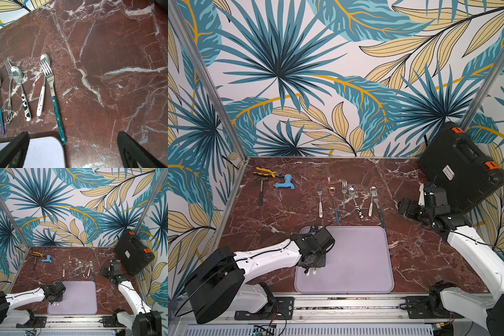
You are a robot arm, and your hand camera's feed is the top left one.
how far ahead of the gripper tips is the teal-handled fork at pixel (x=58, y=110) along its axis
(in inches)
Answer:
It's 5.2 in.
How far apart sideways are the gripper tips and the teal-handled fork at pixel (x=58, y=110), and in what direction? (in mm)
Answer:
Looks like 39 mm to the left.
